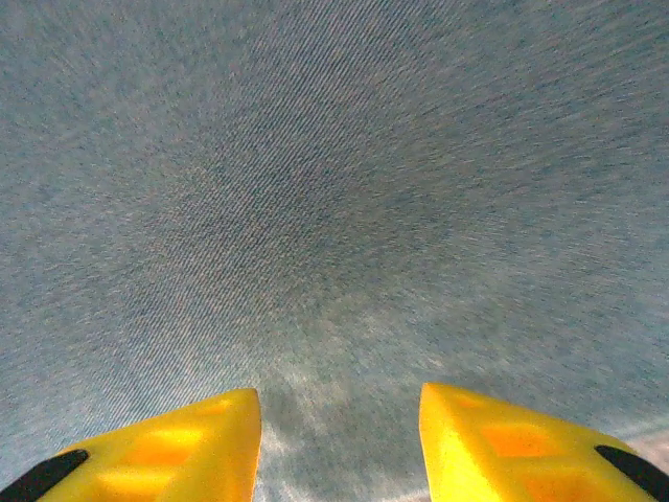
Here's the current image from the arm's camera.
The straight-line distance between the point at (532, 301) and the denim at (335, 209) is 6 cm.
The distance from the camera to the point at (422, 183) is 12 cm.
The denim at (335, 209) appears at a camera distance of 12 cm.
